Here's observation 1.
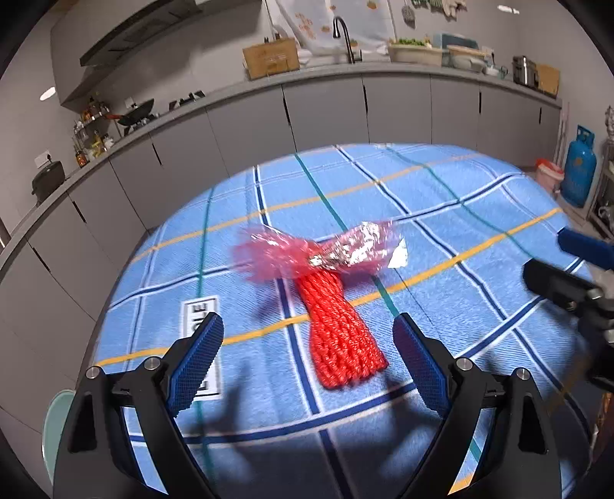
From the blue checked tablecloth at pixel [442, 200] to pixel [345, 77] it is 111.7 cm.
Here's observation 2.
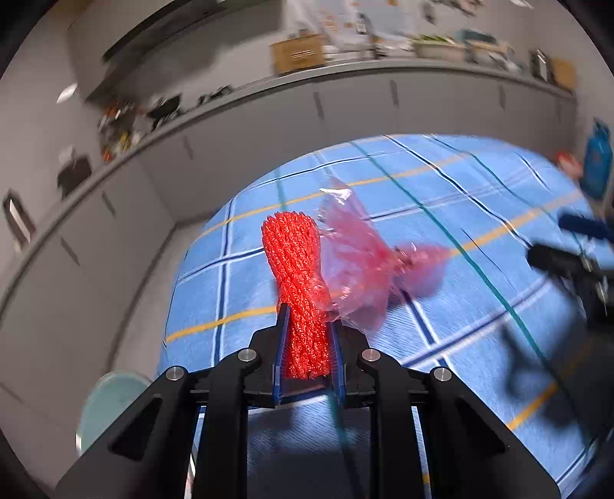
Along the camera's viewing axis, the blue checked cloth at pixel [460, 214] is 22.9 cm out.
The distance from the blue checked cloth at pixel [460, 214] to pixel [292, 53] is 166.1 cm.
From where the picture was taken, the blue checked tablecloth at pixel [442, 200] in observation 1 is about 25.0 cm away.
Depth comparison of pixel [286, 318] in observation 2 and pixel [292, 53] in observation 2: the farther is pixel [292, 53] in observation 2.
